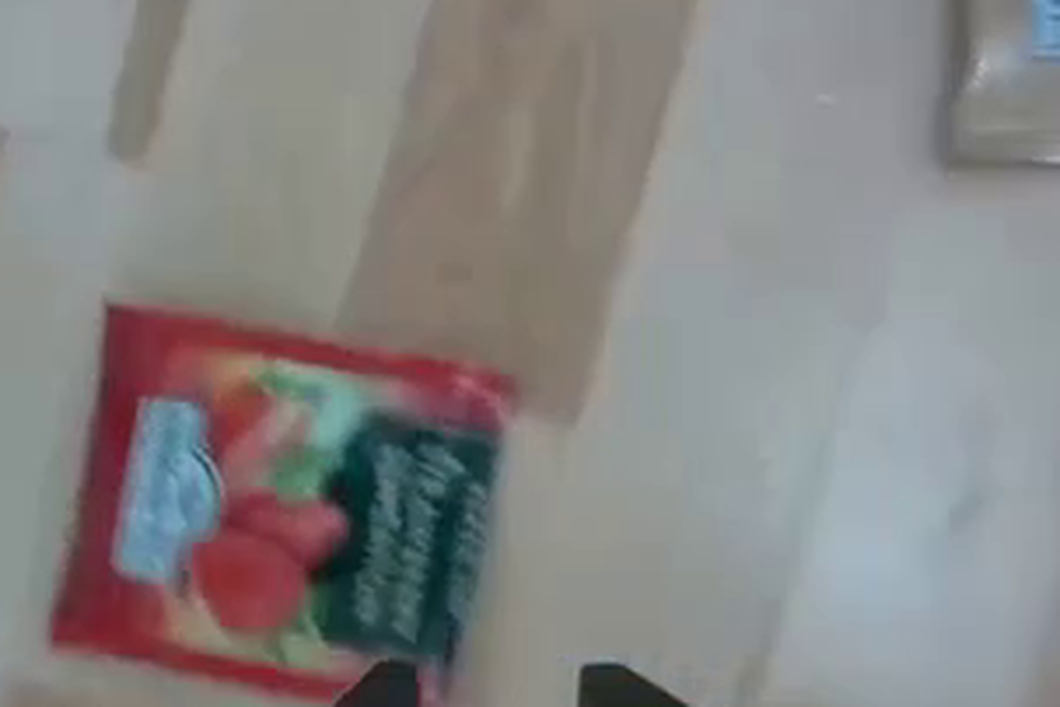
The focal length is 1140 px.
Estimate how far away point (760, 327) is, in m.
0.201
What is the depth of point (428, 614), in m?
0.206
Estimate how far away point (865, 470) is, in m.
0.200
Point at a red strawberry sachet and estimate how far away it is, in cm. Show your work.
Location: (292, 463)
Endpoints: (86, 477), (481, 550)
Span in pixels = sqrt((481 - 86)^2 + (550 - 477)^2) = 402 px
Real span ≈ 7.4 cm
Depth = focal length * real span / span in pixels = 1140 * 7.4 / 402 = 21.0 cm
